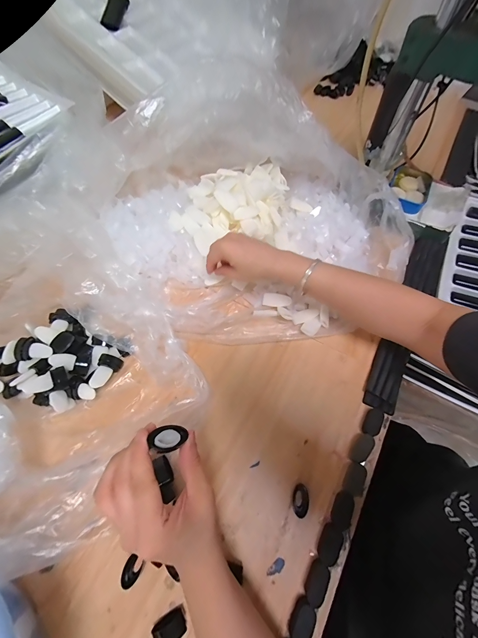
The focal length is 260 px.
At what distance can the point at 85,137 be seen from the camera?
47.5 cm

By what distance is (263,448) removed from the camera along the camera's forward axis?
13.82 inches

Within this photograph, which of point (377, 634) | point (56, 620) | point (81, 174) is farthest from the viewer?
point (81, 174)

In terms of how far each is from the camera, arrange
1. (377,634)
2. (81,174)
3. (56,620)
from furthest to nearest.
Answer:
(81,174) → (377,634) → (56,620)

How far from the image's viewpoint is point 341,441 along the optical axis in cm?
34.9

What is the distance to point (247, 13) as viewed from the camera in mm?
560

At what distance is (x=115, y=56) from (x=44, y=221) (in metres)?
0.48

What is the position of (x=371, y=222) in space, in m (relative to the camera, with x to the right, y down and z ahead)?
(0.260, -0.187, 0.499)

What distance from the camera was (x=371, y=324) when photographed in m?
0.35

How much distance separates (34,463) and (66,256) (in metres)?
0.29

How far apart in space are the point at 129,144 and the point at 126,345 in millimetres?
332

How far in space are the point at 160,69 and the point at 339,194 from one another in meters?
0.50

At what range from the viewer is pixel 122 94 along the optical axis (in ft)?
2.09

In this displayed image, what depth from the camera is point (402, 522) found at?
342 millimetres

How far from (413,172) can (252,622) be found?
70.6 centimetres

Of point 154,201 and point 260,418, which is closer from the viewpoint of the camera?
point 260,418

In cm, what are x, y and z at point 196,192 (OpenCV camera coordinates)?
(-7.9, -24.2, 50.6)

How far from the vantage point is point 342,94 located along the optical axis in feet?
2.47

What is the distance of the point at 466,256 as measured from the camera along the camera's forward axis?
0.50 m

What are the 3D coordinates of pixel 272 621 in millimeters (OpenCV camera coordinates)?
(37, 328, 279)

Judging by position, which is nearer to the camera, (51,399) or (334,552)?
(334,552)

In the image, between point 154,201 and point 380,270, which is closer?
point 380,270

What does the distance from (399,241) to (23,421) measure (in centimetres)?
66.1
